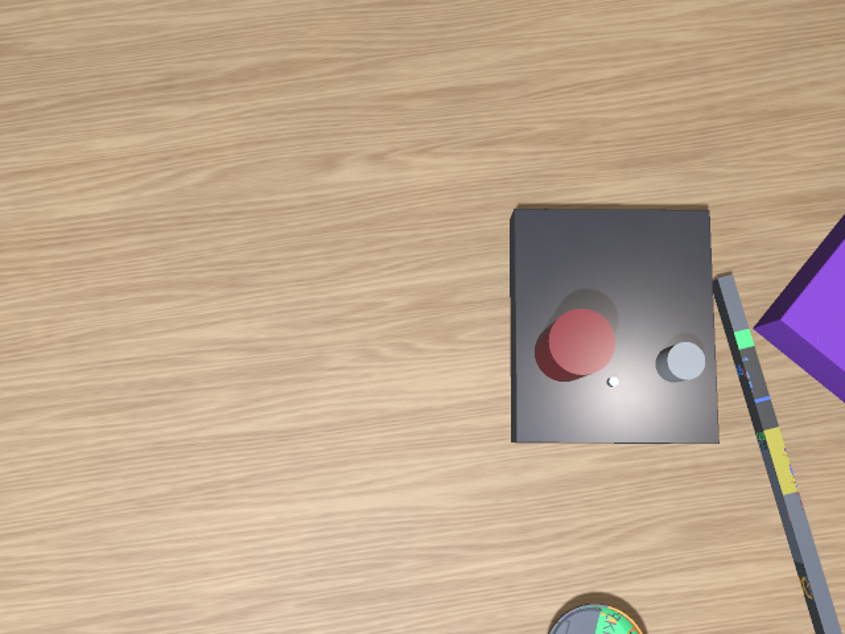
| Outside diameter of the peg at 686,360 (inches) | 0.7 inches |
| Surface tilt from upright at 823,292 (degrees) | 90 deg |
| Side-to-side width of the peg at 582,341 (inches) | 1.2 inches |
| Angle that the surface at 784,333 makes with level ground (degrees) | 89 deg |
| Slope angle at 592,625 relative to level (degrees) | 0 deg |
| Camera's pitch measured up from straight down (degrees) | 8 deg |
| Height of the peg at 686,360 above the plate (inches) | 0.8 inches |
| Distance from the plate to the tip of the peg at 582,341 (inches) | 2.0 inches |
